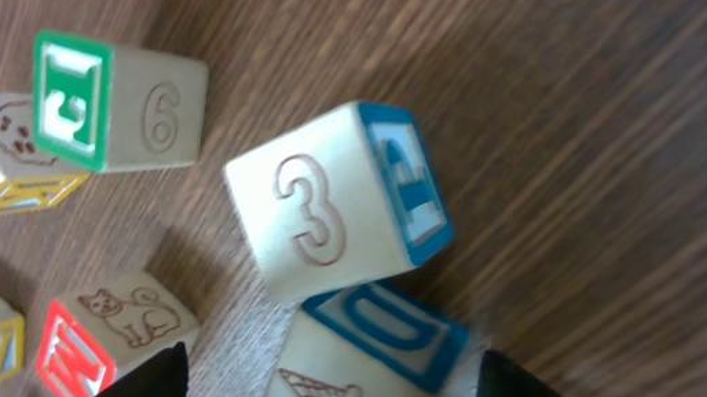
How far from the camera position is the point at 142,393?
0.072 metres

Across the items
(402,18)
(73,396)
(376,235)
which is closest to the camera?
(376,235)

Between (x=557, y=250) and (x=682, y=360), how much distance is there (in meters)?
0.029

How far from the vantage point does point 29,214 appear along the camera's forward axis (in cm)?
17.5

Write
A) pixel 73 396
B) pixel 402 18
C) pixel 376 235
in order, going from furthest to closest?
pixel 73 396
pixel 402 18
pixel 376 235

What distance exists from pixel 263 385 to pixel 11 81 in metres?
0.153

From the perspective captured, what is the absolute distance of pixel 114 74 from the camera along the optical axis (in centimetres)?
10.0

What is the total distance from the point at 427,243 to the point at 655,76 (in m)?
0.050

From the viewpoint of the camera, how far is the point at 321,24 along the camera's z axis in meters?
0.108

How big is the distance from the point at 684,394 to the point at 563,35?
0.071 m

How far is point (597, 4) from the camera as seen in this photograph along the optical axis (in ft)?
0.274

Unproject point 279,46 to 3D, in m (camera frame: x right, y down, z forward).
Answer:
(-0.019, -0.039, 0.114)

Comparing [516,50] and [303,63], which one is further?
[303,63]

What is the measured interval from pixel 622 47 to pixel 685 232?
0.115ft

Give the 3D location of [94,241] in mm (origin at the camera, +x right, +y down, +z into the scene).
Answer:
(-95, 16, 158)

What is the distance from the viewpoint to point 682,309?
83mm

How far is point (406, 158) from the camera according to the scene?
87 mm

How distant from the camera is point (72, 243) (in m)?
0.164

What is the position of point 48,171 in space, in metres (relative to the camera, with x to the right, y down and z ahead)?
(-0.098, -0.009, 0.138)

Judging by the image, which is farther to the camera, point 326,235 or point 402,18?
point 402,18

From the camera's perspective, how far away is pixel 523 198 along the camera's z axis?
0.305 feet

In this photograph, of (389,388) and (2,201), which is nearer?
(389,388)

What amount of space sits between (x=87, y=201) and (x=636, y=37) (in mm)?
168
